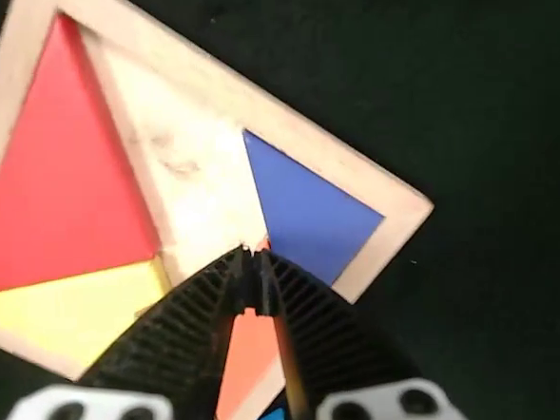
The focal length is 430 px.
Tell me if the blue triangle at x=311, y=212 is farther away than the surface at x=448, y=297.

nope

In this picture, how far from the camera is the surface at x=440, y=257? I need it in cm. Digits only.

14.4

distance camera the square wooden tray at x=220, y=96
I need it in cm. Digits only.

11.7

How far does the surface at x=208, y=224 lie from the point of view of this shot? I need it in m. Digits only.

0.135

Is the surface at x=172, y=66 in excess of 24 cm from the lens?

nope

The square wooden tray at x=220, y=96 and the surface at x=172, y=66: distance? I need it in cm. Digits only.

1.4

